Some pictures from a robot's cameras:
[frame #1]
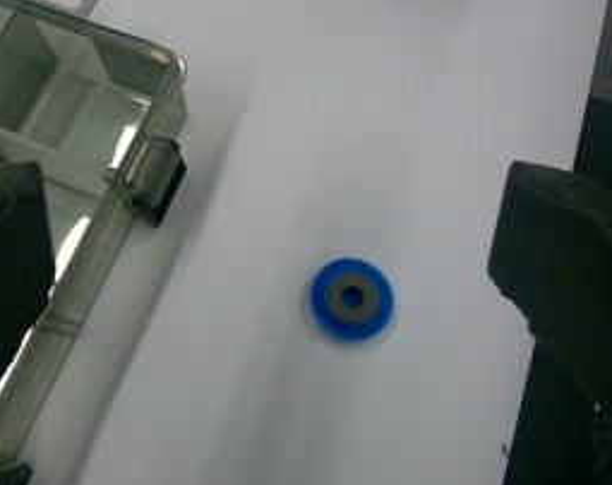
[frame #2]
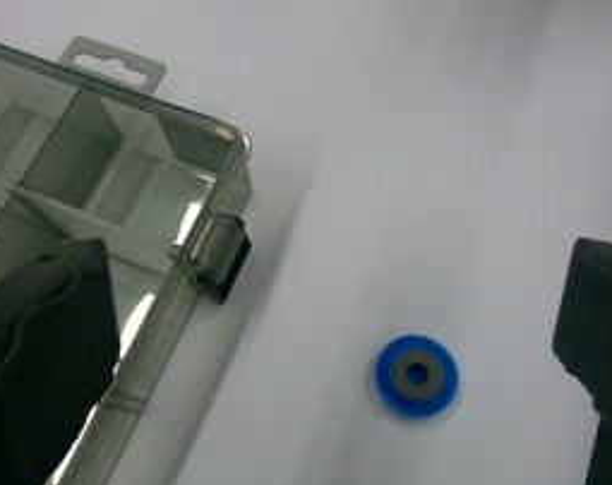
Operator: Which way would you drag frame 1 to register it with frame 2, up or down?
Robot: down
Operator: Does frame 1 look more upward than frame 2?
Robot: no
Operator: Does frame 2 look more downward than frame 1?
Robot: no
